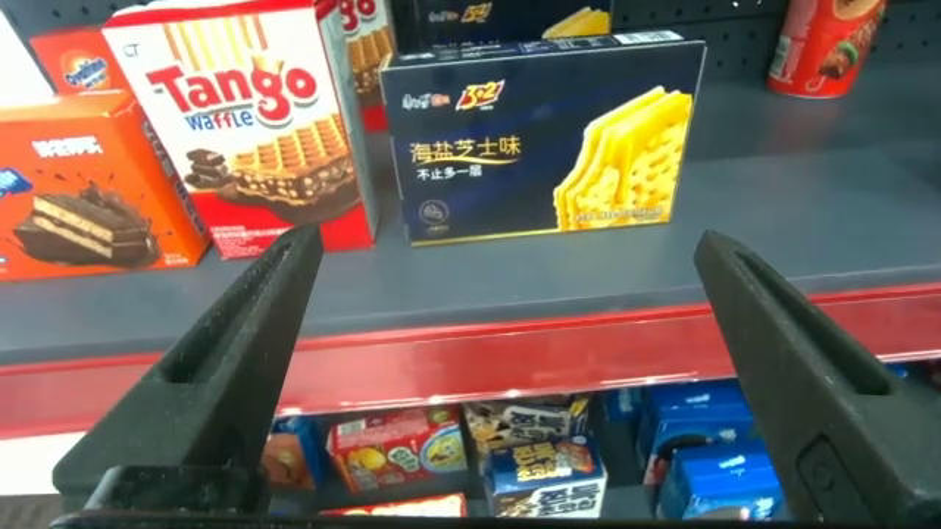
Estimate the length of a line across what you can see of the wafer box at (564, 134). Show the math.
Physical size: about 14.7 cm
Endpoints: (394, 150), (689, 124)
Size in pixels = sqrt((689 - 394)^2 + (150 - 124)^2) = 296 px
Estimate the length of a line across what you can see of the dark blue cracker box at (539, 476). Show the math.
Physical size: about 10.6 cm
Endpoints: (484, 476), (606, 476)
Size in pixels = 606 - 484 = 122 px
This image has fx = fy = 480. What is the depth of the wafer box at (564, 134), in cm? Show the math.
Distance = focal length * physical size / size in pixels = 480 * 14.7 / 296 = 23.8 cm
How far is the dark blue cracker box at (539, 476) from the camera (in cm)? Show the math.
Distance = focal length * physical size / size in pixels = 480 * 10.6 / 122 = 41.7 cm
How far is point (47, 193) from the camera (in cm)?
24.6
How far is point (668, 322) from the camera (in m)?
0.228
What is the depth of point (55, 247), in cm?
26.5
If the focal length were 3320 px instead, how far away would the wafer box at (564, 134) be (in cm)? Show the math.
Distance = focal length * physical size / size in pixels = 3320 * 14.7 / 296 = 164.9 cm
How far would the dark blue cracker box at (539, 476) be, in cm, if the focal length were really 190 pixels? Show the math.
Distance = focal length * physical size / size in pixels = 190 * 10.6 / 122 = 16.5 cm
